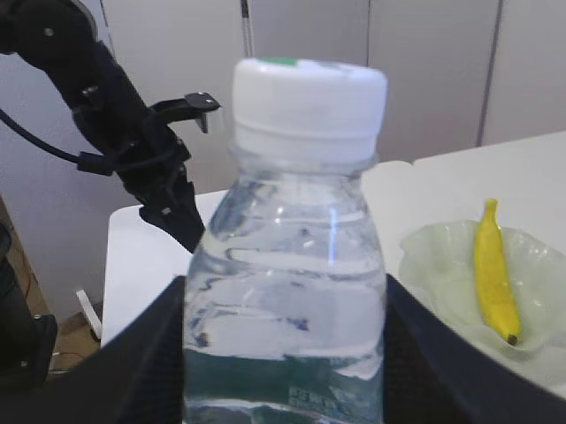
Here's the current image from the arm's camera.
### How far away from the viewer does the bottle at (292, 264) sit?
9.2 centimeters

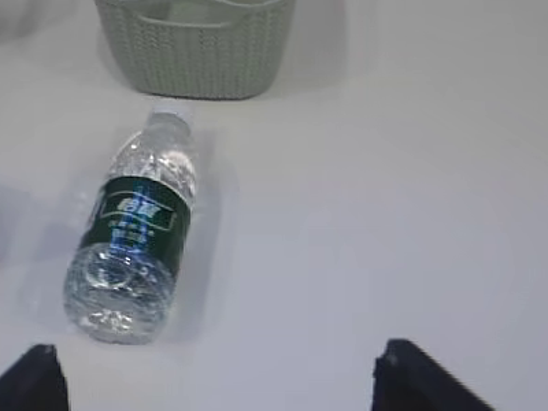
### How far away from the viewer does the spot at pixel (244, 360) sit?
38.7 centimeters

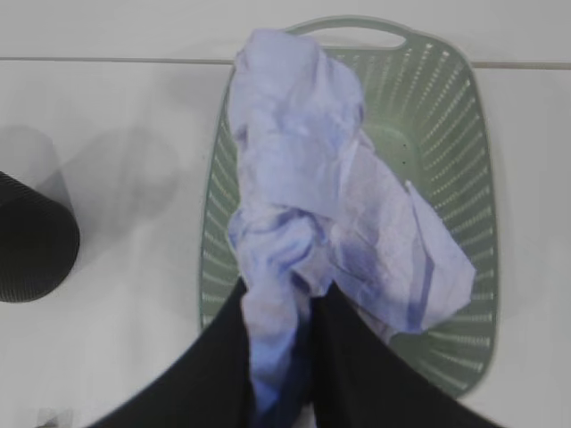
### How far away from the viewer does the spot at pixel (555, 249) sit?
30.9 centimeters

